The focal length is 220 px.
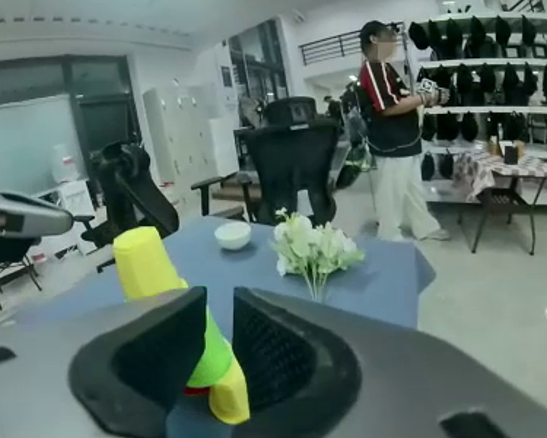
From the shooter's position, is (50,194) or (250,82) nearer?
(50,194)

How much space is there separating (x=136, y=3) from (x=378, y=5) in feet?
17.67

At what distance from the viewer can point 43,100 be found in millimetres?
1569

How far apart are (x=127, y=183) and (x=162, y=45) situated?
3.27m

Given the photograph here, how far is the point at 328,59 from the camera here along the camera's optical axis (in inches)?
213.20

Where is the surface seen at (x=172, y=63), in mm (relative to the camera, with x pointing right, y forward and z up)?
(-1599, 2851, 2600)

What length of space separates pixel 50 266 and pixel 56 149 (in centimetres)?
138.4

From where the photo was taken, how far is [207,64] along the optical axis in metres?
3.49

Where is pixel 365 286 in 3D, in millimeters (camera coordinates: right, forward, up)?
(181, 433, -134)

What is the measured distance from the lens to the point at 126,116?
2.61 metres

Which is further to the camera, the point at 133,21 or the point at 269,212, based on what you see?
the point at 133,21

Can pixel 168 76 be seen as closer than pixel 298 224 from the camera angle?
No

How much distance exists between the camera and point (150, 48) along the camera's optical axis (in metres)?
2.47

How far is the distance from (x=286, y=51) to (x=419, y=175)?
19.469ft

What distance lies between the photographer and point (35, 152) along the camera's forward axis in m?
1.66

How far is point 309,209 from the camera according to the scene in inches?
50.70

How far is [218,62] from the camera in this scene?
3701 millimetres

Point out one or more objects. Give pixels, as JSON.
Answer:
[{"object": "yellow cup", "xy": [140, 264]}]
